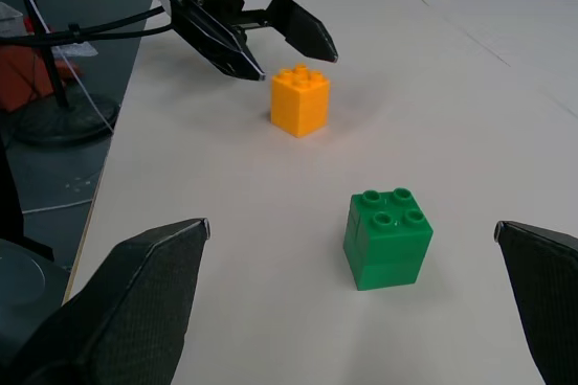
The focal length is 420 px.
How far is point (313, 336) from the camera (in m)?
0.174
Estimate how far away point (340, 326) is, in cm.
18.0
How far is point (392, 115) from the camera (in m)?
0.331
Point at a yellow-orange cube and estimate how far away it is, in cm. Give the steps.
Pixel: (302, 89)
Edge pixels: (298, 136), (301, 65)
Span in pixels = √((301 − 298)² + (136 − 65)²) = 71 px
Physical span ≈ 4.7 cm
Distance = focal length × physical span ÷ span in pixels = 420 × 4.7 ÷ 71 = 27.8 cm
